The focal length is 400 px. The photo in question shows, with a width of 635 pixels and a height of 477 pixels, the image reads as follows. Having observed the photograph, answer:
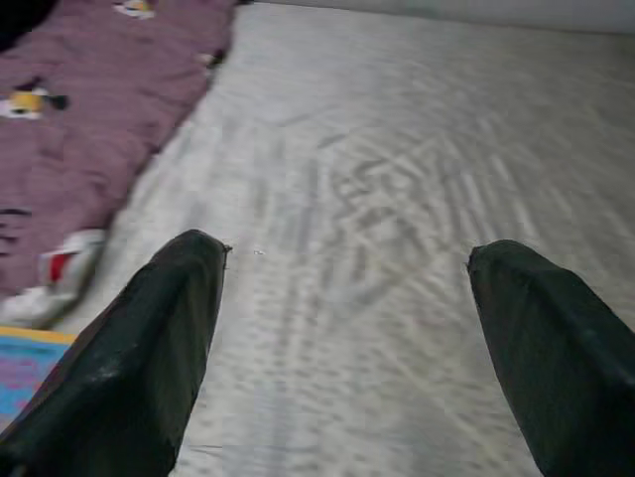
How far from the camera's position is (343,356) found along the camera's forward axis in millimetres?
410

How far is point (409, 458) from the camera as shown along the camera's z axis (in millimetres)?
347

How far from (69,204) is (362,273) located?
0.368m

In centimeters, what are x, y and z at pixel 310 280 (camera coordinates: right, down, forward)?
(-1.1, 5.4, 47.6)

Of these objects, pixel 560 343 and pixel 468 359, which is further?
pixel 468 359

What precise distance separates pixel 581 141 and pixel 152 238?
0.775 meters

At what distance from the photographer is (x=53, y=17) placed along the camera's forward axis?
3.034ft

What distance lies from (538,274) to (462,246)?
1.576ft

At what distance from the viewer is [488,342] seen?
97 mm

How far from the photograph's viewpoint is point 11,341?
381mm

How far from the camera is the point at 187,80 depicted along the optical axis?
778mm

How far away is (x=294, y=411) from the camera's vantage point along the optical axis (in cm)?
36.8

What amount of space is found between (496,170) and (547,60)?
23.38 inches

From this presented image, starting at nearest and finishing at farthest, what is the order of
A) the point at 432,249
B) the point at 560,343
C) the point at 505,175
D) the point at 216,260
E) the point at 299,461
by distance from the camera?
1. the point at 560,343
2. the point at 216,260
3. the point at 299,461
4. the point at 432,249
5. the point at 505,175

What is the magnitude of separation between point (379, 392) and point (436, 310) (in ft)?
0.402

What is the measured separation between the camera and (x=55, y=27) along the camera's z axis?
2.884ft

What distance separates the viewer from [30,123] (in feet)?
2.093

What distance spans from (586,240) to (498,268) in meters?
0.579

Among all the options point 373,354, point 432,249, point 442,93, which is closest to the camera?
point 373,354

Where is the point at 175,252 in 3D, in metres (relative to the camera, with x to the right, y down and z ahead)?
(-0.029, 0.004, 0.081)

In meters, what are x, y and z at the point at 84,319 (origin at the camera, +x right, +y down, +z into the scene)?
(-0.248, 0.089, 0.425)

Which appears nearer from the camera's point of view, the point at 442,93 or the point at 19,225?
the point at 19,225

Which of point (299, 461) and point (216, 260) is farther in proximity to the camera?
point (299, 461)
